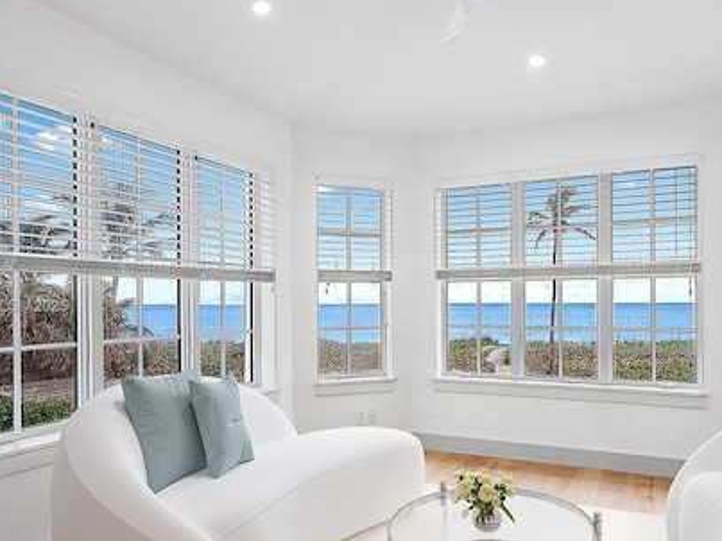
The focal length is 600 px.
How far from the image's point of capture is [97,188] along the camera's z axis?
3.36 m

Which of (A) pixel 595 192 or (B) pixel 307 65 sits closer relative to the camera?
(B) pixel 307 65

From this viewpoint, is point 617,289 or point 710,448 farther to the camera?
point 617,289

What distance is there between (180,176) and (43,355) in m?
1.34

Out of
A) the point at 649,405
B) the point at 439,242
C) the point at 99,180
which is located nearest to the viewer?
the point at 99,180

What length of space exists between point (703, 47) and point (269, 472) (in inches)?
128

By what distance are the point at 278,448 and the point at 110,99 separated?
209cm

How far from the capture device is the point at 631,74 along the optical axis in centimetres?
370

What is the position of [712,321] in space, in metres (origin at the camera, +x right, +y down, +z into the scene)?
(2.47, 0.36, 4.00)

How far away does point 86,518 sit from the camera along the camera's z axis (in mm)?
2103

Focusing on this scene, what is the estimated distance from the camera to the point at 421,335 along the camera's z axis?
5.05 meters

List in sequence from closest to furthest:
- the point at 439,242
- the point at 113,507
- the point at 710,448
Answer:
the point at 113,507
the point at 710,448
the point at 439,242

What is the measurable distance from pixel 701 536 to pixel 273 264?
10.9 ft

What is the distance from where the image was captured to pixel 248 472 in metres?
2.75

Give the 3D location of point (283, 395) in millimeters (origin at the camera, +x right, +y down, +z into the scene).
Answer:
(-582, 964, 4619)

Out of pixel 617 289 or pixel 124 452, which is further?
pixel 617 289

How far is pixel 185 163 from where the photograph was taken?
3.94 metres

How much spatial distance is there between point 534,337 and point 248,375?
2259 mm

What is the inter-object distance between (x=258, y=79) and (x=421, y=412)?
2.90 m

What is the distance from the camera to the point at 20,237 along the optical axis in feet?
9.80

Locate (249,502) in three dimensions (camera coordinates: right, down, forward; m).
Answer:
(-0.45, 0.95, 2.43)

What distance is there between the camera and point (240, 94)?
423 centimetres

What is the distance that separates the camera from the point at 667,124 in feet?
13.8
